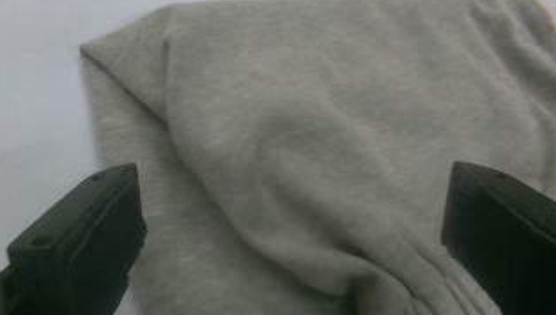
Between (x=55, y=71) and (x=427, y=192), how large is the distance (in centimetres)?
15.1

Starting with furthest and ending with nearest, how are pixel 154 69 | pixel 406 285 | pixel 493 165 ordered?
pixel 493 165 → pixel 154 69 → pixel 406 285

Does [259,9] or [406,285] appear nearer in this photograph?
[406,285]

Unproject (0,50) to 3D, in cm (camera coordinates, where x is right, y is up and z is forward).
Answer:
(-10.4, 4.0, 13.7)

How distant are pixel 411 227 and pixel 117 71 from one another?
11.8 centimetres

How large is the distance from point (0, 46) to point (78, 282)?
120 millimetres

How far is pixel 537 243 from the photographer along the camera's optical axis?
2.69 inches

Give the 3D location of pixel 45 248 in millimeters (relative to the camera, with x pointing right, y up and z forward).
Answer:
(-37, -14, 58)

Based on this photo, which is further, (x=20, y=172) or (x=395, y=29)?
(x=395, y=29)

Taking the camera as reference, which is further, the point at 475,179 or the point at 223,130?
the point at 223,130

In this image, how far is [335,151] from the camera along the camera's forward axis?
14.1cm

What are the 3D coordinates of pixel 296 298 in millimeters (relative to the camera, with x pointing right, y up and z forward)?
(6, -47, 129)

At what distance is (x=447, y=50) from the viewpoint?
0.186 meters

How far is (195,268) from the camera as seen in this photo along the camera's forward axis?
0.408 feet

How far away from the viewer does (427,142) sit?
6.51 inches

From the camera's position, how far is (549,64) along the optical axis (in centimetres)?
19.3

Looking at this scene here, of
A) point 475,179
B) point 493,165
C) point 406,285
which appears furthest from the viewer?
point 493,165

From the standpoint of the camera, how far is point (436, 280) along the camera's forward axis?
0.110 metres

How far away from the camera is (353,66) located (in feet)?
0.564

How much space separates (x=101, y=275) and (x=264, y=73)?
9.3 cm

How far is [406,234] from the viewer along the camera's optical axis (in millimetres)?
119

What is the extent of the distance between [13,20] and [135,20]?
46 mm

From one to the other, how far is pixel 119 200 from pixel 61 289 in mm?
26
